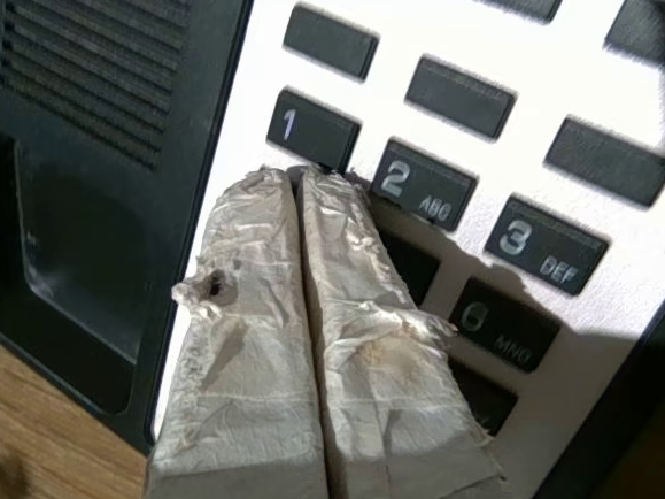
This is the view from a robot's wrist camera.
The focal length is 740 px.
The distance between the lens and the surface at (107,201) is 15.6 cm.
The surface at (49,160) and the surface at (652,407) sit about 12.0 cm from each other.
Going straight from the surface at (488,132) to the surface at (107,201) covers 8.6 cm.
